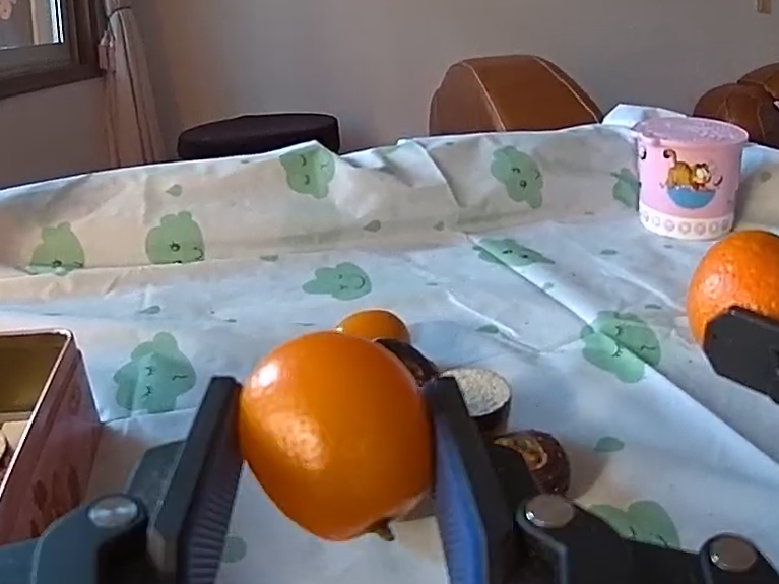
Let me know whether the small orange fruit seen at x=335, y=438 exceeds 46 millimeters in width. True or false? false
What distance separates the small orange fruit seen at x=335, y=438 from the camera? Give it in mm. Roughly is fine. 97 millimeters
